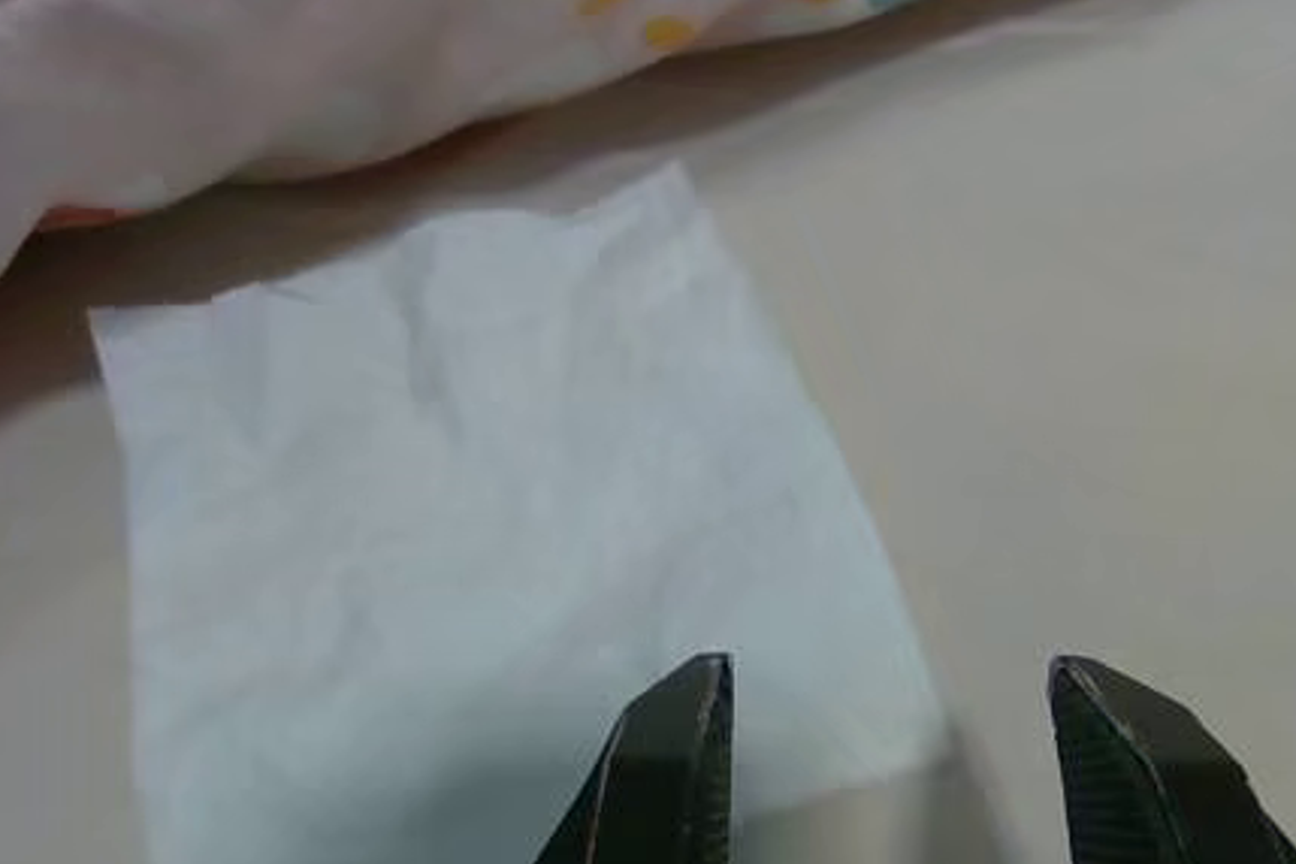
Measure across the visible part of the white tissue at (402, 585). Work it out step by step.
Actual span ≈ 9.7 cm
Endpoints: (135, 675), (831, 443)
Span in the image = √((831 − 135)² + (675 − 443)²) = 734 px
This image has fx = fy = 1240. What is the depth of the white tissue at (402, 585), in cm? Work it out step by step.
Distance from the camera = focal length × actual span ÷ span in the image = 1240 × 9.7 ÷ 734 = 16.4 cm
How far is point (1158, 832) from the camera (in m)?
0.082
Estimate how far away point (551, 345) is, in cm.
18.5
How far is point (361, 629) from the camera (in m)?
0.159
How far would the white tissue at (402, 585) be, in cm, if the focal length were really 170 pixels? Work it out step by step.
Distance from the camera = focal length × actual span ÷ span in the image = 170 × 9.7 ÷ 734 = 2.2 cm
